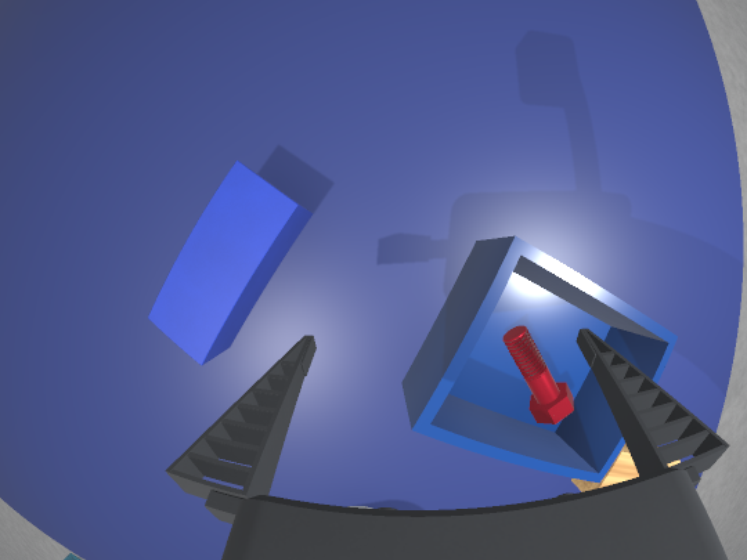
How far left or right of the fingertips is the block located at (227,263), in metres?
About 0.126 m left.
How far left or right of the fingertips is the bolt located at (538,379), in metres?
About 0.074 m right.
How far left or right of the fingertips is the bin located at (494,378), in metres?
About 0.046 m right.
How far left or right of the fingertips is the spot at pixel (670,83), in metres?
About 0.267 m right.
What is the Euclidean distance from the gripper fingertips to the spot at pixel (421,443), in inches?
Looks like 6.6 in.
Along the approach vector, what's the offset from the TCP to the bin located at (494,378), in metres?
0.084 m ahead.
